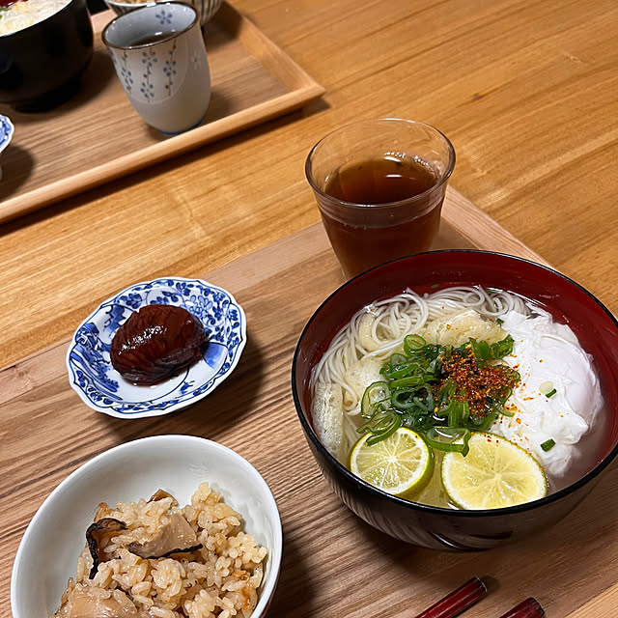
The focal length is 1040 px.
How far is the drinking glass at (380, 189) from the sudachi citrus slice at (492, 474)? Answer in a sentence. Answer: The direct distance between the drinking glass at (380, 189) and the sudachi citrus slice at (492, 474) works out to 19.1cm.
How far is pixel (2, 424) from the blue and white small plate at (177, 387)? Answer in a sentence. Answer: The direct distance between pixel (2, 424) and the blue and white small plate at (177, 387) works out to 9.1cm.
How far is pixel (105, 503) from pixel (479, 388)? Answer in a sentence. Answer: The direct distance between pixel (105, 503) and pixel (479, 388) works out to 17.6cm.
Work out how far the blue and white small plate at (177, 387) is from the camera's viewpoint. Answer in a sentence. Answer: The blue and white small plate at (177, 387) lies at roughly 53.5cm from the camera.
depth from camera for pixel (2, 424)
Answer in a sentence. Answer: The camera is separated from pixel (2, 424) by 53.2cm.
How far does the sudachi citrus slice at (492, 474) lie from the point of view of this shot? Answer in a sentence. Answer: Along the camera's viewing axis, the sudachi citrus slice at (492, 474) is 43.5cm out.
